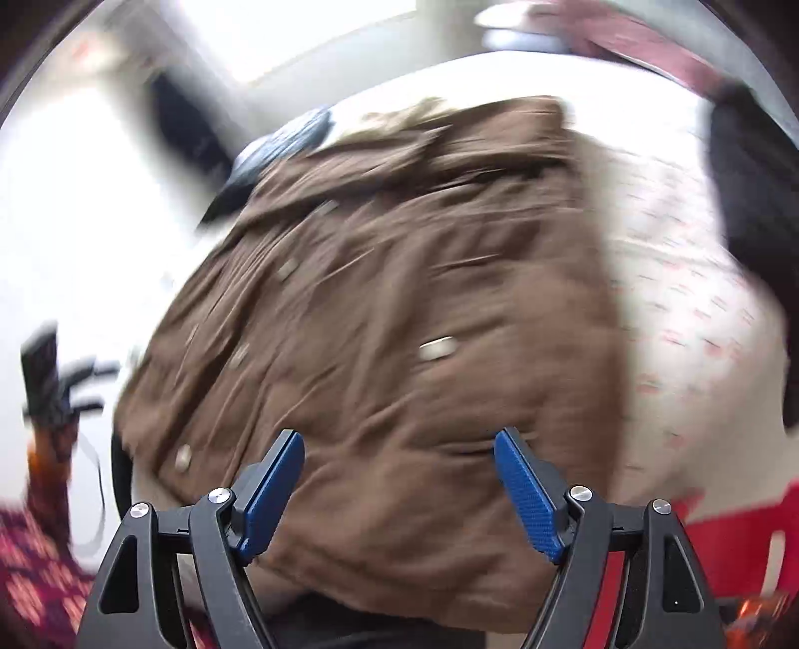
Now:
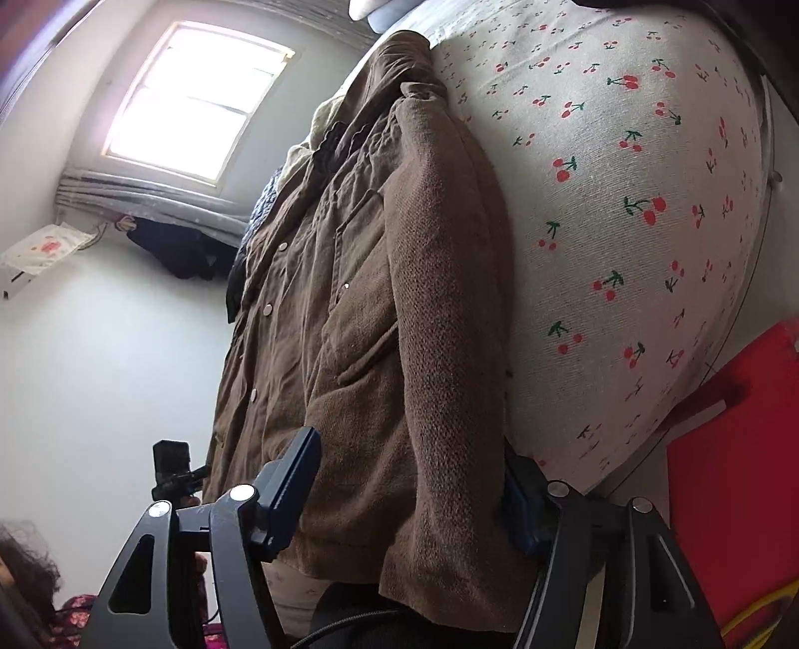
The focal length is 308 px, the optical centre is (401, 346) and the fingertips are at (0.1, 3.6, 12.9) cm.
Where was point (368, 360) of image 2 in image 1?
[482, 448]
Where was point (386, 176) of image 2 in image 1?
[512, 257]
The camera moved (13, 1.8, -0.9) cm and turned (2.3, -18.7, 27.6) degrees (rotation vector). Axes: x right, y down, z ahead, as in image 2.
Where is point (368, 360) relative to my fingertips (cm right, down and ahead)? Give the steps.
Match in image 1: (482, 448)
Lens distortion: small
With the camera's turn undone = (482, 448) rotated by (-2.3, 18.7, -27.6) degrees = (655, 396)
Disparity in x = 655 - 368 = 287 px
Pixels from centre = 655 - 401 = 254 px
Depth = (focal length * move right - pixels from centre * move ahead) / disparity = (308 * 13 - 254 * (-0.9)) / 287 = (4004 - (-228.6)) / 287 = 4232.6 / 287 = 14.7 cm
Right of the camera = (x - centre x) * depth / focal length = (368 - 401) * 14.7 / 308 = -1.6 cm
Down from the camera = (y - centre y) * depth / focal length = (360 - 346) * 14.7 / 308 = 0.7 cm
Offset = (right, down, depth) - fingertips = (-1.6, 0.7, 14.7) - (0.1, 3.6, 12.9) = (-1.7, -2.9, 1.8) cm
Would closing now pinch that exact spot? no
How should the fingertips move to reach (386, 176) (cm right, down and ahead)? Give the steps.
Match in image 1: (512, 257)
Lens distortion: large, but it has little effect on this depth
With the camera's turn undone = (512, 257) rotated by (-2.3, 18.7, -27.6) degrees = (574, 183)
Disparity in x = 574 - 386 = 188 px
Pixels from centre = 574 - 401 = 173 px
Depth = (focal length * move right - pixels from centre * move ahead) / disparity = (308 * 13 - 173 * (-0.9)) / 188 = (4004 - (-155.7)) / 188 = 4159.7 / 188 = 22.1 cm
Right of the camera ≈ -1.2 cm
Down from the camera ≈ -13.7 cm
Offset = (right, down, depth) - fingertips = (-1.2, -13.7, 22.1) - (0.1, 3.6, 12.9) = (-1.3, -17.3, 9.2) cm
Would closing now pinch that exact spot? no
